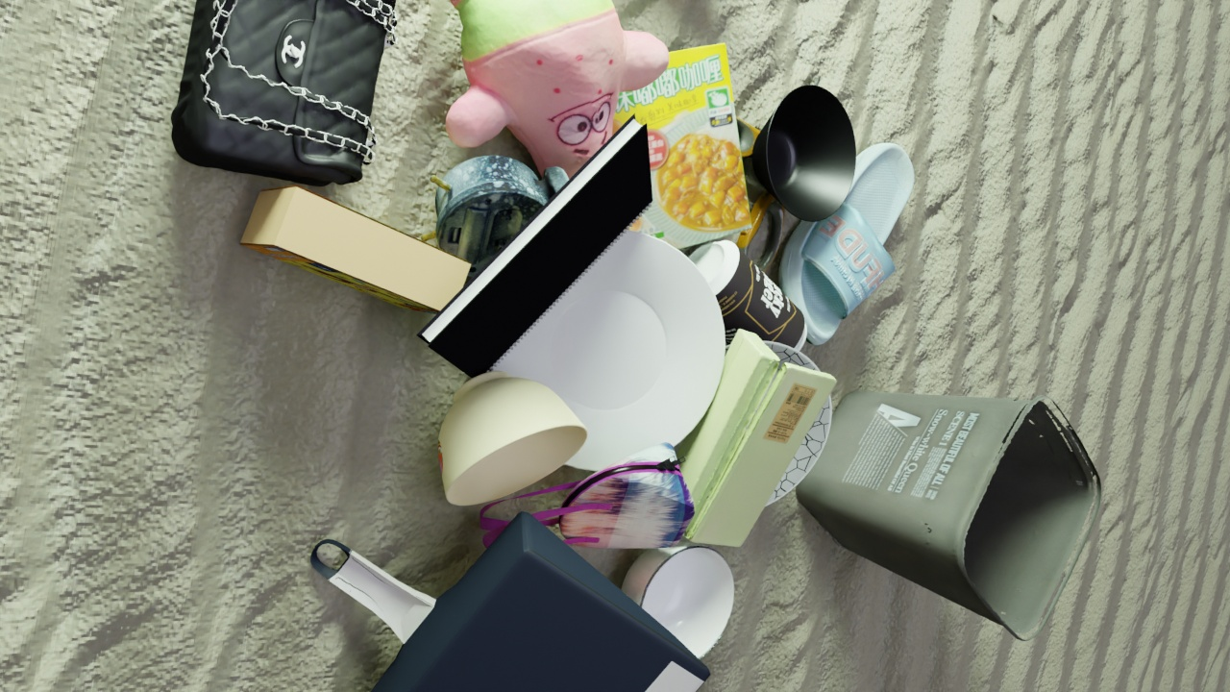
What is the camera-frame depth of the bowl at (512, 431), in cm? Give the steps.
Edge pixels: (438, 436), (586, 436)
Actual size across the line of sight ≈ 11.5 cm
Size in pixels = 586 − 438 = 148 px
Focal length ≈ 880 px
Depth = focal length × actual size / size in pixels = 880 × 11.5 / 148 = 68.4 cm
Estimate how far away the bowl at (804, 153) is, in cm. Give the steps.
Edge pixels: (804, 85), (803, 220)
Actual size across the line of sight ≈ 12.8 cm
Size in pixels = √((804 − 803)² + (220 − 85)²) = 135 px
Depth = focal length × actual size / size in pixels = 880 × 12.8 / 135 = 83.4 cm
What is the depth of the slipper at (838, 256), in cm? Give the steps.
Edge pixels: (913, 168), (796, 306)
Actual size across the line of sight ≈ 18.7 cm
Size in pixels = √((913 − 796)² + (306 − 168)²) = 181 px
Depth = focal length × actual size / size in pixels = 880 × 18.7 / 181 = 90.9 cm
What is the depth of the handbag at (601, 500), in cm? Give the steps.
Edge pixels: (484, 544), (684, 477)
Actual size across the line of sight ≈ 17.6 cm
Size in pixels = √((684 − 484)² + (544 − 477)²) = 211 px
Depth = focal length × actual size / size in pixels = 880 × 17.6 / 211 = 73.4 cm
